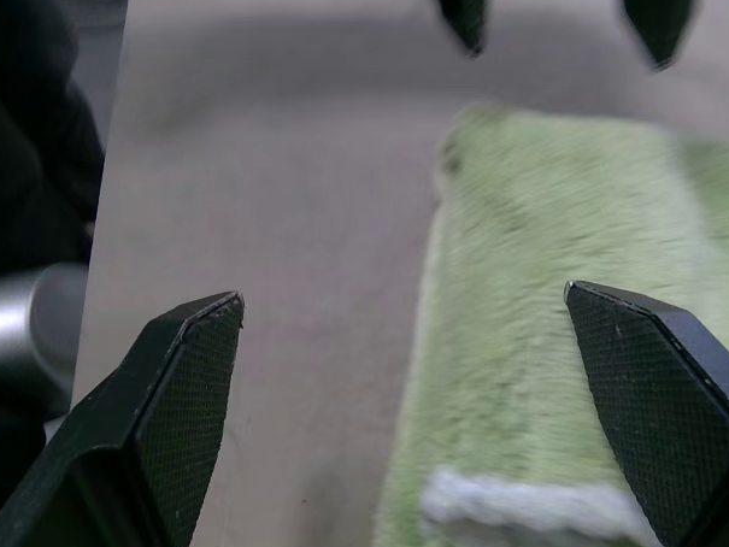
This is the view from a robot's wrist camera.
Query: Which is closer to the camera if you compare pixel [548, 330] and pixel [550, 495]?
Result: pixel [550, 495]
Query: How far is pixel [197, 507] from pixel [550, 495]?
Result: about 6.1 cm
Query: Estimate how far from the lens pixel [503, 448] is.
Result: about 9.8 cm
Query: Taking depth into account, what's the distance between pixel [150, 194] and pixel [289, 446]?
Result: about 11.7 cm
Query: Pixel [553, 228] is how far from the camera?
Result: about 12.6 cm
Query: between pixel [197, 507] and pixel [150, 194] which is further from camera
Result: pixel [150, 194]
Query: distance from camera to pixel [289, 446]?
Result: about 13.7 cm
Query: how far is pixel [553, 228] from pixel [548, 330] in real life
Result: about 3.2 cm
